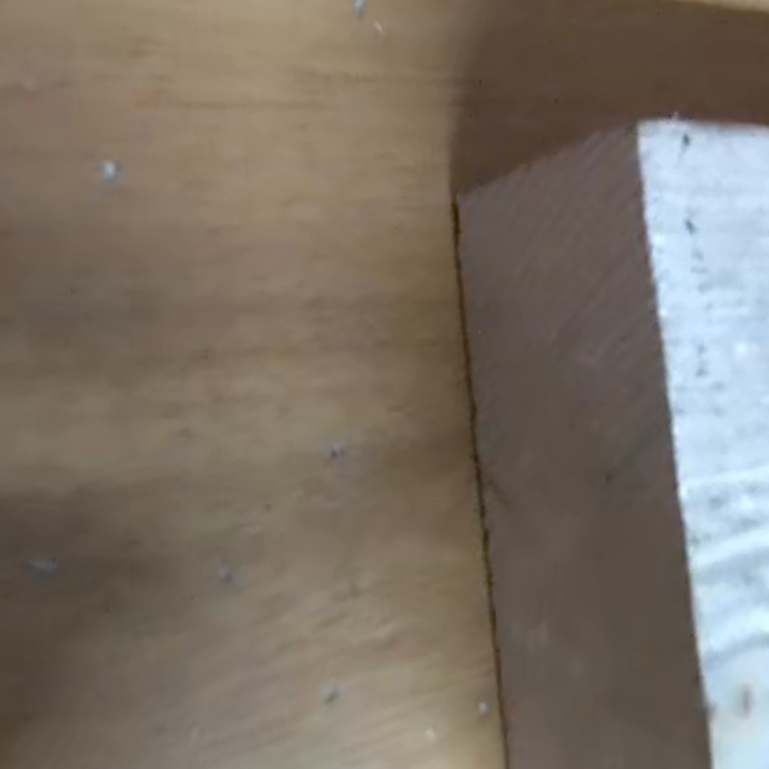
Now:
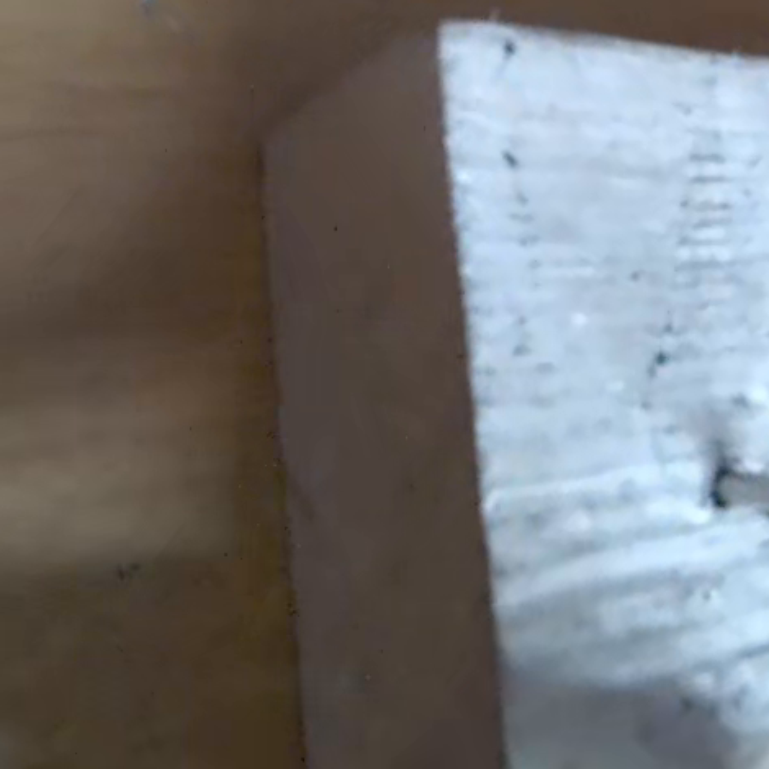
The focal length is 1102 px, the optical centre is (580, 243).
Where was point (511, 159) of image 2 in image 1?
moved
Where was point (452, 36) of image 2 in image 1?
moved
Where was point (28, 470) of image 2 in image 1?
[270, 365]
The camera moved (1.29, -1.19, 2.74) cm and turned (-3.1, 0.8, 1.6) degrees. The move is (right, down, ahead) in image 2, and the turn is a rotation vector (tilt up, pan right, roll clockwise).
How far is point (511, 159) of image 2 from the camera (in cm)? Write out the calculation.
Same point in image 1: it moved, so can't triangulate
Depth by eye ~ 9.4 cm
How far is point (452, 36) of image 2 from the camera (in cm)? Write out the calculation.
Same point in image 1: it moved, so can't triangulate
Depth by eye ~ 9.3 cm
